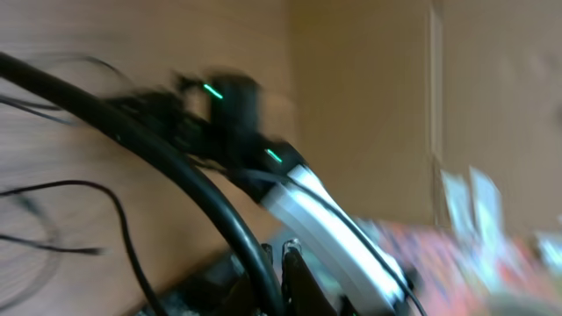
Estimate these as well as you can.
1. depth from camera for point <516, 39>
about 25.9 inches
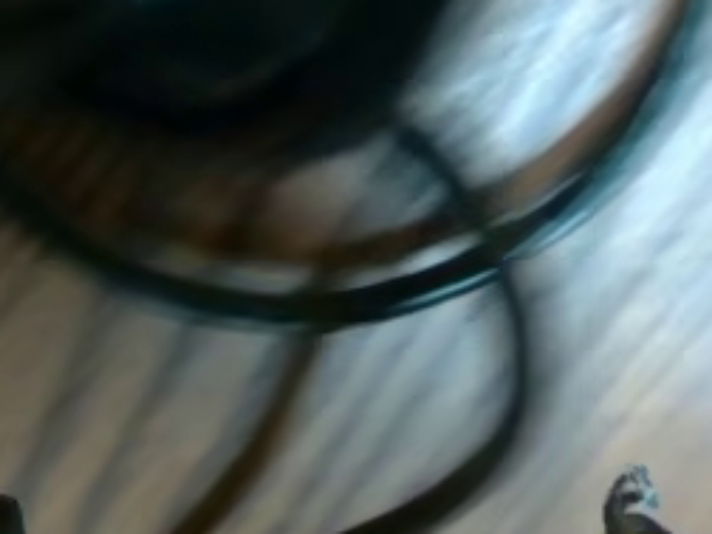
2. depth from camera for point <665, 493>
about 5.9 inches
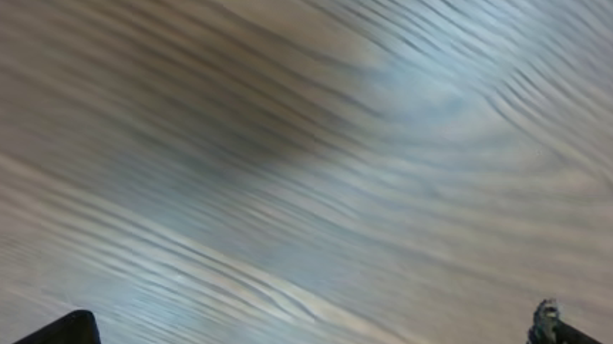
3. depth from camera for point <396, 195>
about 8.7 inches
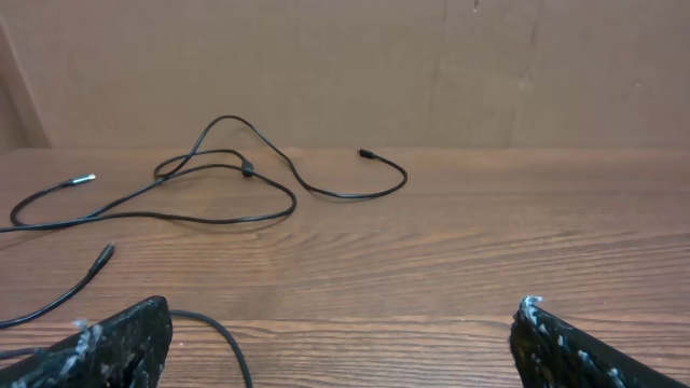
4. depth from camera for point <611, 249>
about 14.9 inches
